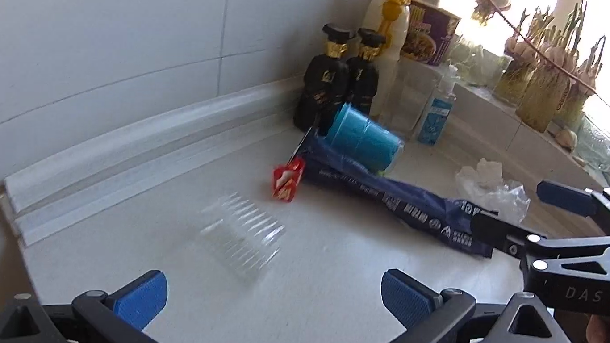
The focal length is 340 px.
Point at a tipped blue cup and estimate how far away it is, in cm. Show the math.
Location: (366, 140)
Opposite edges: (333, 120), (392, 162)
Apparent span = √((392 − 333)² + (162 − 120)²) = 72 px
Actual span ≈ 8.4 cm
Depth = focal length × actual span / apparent span = 340 × 8.4 / 72 = 39.7 cm
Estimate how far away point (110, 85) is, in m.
0.256
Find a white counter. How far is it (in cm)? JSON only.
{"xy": [322, 294], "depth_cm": 26.2}
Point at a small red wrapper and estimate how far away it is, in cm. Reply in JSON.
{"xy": [288, 180], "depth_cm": 33.1}
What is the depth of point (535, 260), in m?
0.125
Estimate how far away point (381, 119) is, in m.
0.491
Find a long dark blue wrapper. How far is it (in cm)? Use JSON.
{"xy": [402, 205], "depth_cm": 33.2}
